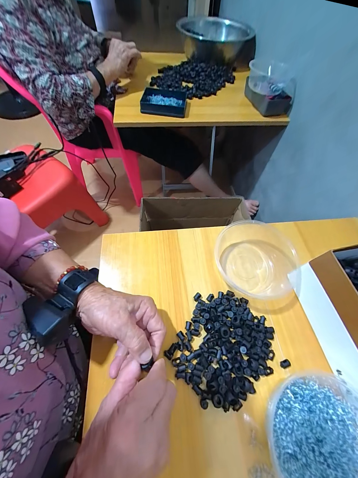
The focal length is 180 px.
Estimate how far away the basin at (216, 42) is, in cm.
80.3
